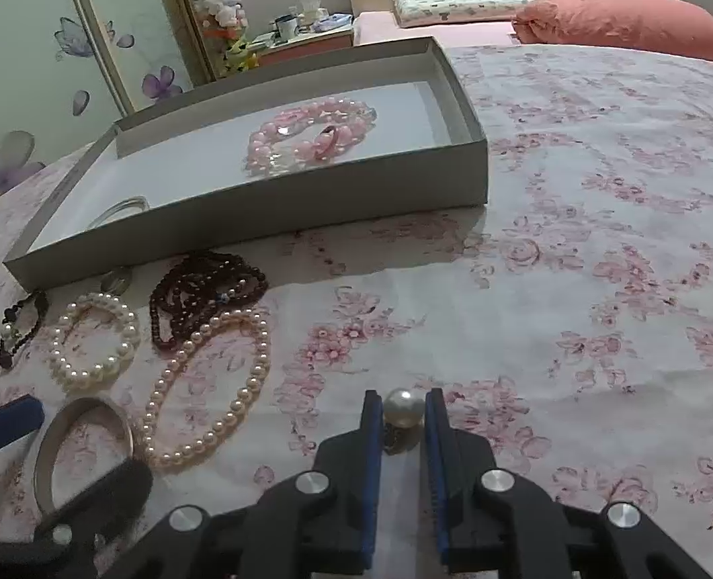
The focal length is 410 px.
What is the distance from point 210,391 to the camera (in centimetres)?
15.4

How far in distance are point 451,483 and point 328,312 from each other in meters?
0.102

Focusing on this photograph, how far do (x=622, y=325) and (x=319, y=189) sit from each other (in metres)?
0.140

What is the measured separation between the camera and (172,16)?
1661 millimetres

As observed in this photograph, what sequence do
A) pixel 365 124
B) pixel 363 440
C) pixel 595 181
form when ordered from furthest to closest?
pixel 365 124 → pixel 595 181 → pixel 363 440

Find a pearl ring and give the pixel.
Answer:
[404, 407]

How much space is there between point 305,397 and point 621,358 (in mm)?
114

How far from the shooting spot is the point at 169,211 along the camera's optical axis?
0.629 ft

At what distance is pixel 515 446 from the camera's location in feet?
0.373

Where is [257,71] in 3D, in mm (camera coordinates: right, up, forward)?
(-95, 198, 333)

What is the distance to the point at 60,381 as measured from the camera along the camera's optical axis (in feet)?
0.584

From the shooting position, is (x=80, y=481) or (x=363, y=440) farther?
(x=80, y=481)

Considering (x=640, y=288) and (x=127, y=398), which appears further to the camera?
(x=127, y=398)

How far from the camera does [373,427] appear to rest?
0.326 ft

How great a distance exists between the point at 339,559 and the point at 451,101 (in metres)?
0.255

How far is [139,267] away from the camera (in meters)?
0.222

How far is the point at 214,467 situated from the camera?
13.2 cm

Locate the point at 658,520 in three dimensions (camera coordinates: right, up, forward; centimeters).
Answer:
(8.7, -6.9, 8.3)
